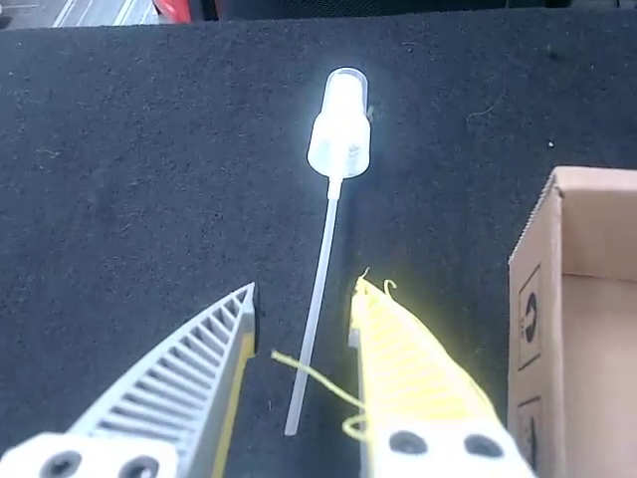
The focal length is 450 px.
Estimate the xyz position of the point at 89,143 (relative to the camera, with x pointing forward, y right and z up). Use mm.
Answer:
(217, -104, 42)

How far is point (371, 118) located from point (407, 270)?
69mm

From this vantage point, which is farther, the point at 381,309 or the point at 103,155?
the point at 103,155

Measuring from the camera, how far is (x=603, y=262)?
0.133m

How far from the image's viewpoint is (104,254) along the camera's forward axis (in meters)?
0.186

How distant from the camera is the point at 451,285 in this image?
0.498 ft

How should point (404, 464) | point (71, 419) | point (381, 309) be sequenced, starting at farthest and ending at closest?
point (71, 419) > point (381, 309) > point (404, 464)

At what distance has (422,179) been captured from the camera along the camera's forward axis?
0.172m

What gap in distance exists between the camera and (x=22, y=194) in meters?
0.210

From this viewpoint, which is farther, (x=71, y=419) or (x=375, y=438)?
(x=71, y=419)

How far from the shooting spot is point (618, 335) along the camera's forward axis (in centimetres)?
13.2

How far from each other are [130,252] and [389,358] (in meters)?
0.125

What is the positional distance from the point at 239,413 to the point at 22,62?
0.236 metres

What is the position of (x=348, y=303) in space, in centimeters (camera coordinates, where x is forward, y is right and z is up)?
(15.6, 1.4, -2.4)

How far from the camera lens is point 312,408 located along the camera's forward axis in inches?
5.66

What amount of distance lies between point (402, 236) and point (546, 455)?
3.26 inches

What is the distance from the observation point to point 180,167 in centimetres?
19.8

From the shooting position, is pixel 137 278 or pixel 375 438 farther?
pixel 137 278

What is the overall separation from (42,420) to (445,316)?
144 millimetres

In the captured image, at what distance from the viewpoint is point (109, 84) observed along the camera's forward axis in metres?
0.232

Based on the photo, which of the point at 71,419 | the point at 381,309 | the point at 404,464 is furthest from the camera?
the point at 71,419

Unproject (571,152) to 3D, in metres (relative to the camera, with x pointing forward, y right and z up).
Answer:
(0.164, 0.096, 0.029)

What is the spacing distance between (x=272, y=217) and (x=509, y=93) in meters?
0.107
